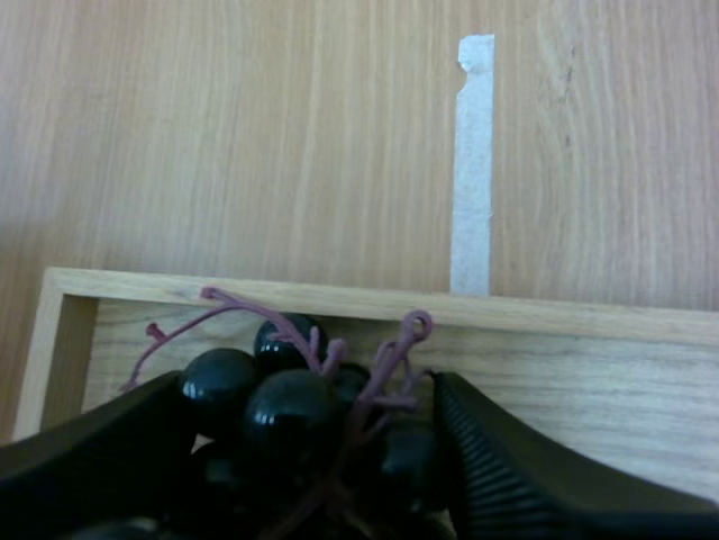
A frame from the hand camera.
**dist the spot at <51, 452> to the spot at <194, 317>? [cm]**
I'd say 7.0 centimeters.

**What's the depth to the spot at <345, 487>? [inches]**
The camera is 3.7 inches from the spot at <345, 487>.

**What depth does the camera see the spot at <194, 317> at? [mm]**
Estimated at 137 millimeters.

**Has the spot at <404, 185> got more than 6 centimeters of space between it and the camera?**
yes

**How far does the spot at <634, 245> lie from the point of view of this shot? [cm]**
The camera is 12.6 centimeters from the spot at <634, 245>.

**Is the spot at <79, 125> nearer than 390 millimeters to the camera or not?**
yes

